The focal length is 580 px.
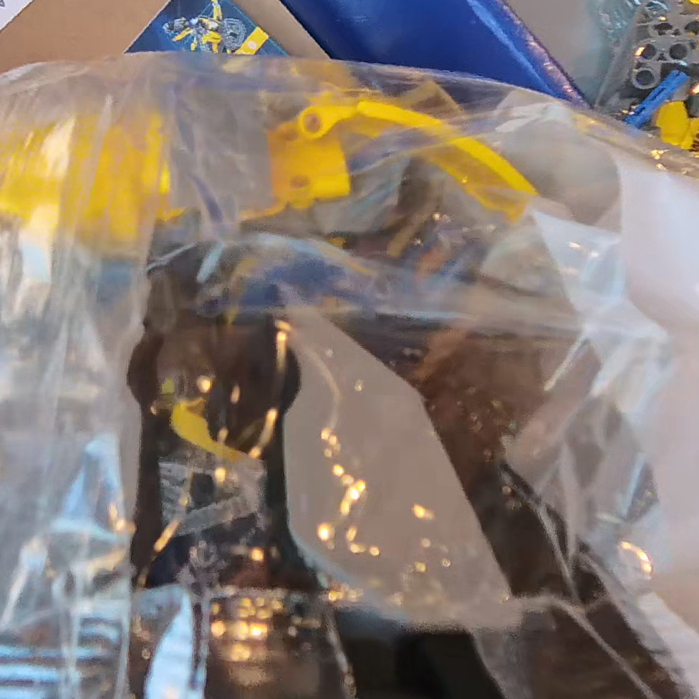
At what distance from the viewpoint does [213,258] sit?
84 millimetres

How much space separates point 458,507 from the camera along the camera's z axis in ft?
0.27

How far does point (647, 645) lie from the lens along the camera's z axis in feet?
0.23

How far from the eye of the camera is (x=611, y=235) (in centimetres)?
9.1

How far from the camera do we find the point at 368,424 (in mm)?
92

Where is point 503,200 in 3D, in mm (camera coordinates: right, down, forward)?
(22, -23, 99)

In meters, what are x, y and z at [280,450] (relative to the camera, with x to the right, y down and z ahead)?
(-0.010, 0.014, 0.077)

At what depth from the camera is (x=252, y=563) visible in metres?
0.07

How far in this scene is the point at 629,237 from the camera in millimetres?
90

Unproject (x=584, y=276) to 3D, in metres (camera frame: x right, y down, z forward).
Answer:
(0.031, -0.010, 0.091)

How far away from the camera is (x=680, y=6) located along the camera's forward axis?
204 mm

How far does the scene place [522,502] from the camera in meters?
0.08
